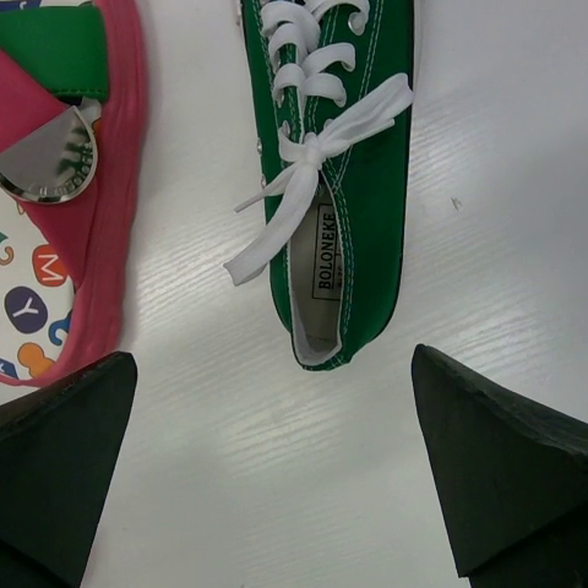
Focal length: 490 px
An arm moving in from the image's left side grabs the first object it reaches horizontally. Which is it, the flip-flop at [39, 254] or the soft green sneaker? the flip-flop
If the picture stays fixed, which way must the frame move to put the flip-flop in the centre, left or right? left
With pixel rows counted downward from the top edge, which has the larger row number, the soft green sneaker or the flip-flop? the flip-flop
Suppose a haze effect is added that grows stronger toward the top of the picture; which of the soft green sneaker or the flip-flop looks hazier? the soft green sneaker
